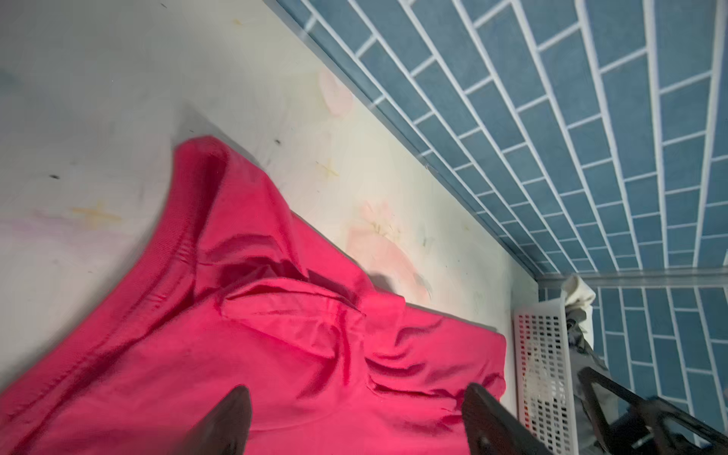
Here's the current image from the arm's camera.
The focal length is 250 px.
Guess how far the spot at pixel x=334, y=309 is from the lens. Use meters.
0.26
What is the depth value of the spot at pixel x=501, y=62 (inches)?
11
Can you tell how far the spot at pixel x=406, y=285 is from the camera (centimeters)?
37
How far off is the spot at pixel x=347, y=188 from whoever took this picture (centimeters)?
31
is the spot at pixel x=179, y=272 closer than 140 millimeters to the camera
Nope.
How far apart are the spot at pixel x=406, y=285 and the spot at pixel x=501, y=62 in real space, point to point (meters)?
0.28
